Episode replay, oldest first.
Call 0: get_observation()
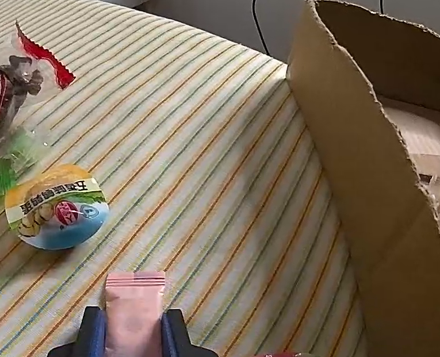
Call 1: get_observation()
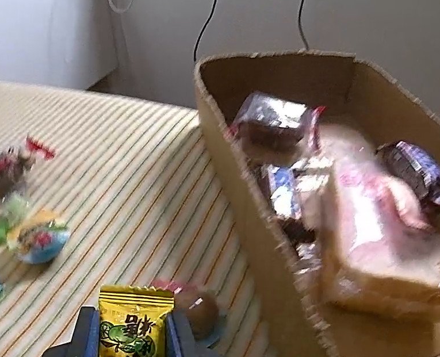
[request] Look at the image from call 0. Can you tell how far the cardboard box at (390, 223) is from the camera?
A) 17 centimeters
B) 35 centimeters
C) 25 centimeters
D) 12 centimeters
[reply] D) 12 centimeters
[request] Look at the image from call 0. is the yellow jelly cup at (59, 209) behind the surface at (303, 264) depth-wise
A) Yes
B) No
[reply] B) No
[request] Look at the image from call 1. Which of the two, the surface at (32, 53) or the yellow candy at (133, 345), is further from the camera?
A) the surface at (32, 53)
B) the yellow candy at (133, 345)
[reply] A) the surface at (32, 53)
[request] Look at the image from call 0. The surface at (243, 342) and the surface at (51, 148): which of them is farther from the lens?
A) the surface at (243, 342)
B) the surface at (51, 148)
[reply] B) the surface at (51, 148)
